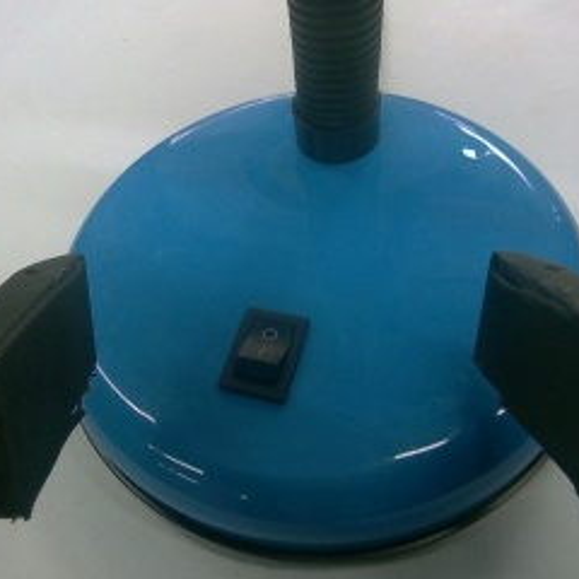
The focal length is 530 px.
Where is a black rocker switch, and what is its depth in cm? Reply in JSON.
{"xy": [271, 331], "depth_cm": 12.0}
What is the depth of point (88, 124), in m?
0.224
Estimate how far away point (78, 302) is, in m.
0.090
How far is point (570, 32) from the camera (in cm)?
21.2
